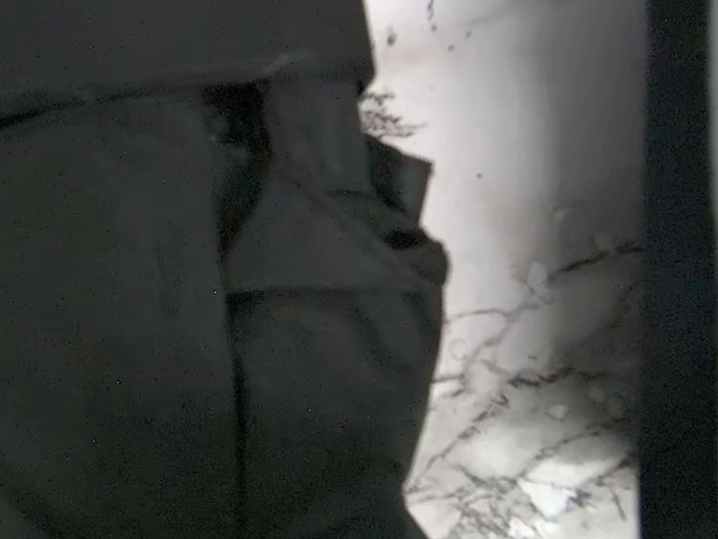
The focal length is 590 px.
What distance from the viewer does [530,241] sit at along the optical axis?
0.510 ft

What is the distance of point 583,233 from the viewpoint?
0.524 ft

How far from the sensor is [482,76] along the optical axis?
0.152 m

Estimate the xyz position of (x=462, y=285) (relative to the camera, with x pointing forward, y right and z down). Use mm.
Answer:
(151, 22, 3)

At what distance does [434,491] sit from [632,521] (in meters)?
0.047

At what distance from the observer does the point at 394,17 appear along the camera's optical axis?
145mm

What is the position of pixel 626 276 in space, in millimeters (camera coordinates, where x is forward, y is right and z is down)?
(163, 60, 0)

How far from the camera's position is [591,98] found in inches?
6.30

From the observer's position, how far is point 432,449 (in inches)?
5.88

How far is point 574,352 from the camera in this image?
16.0 cm

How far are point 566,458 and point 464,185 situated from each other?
0.063 m

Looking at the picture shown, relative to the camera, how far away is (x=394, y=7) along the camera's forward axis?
0.145 meters

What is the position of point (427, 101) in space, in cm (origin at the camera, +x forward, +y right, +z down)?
(14.8, 1.5, -3.8)

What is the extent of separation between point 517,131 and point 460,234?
0.091ft

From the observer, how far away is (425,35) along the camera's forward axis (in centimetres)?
14.7
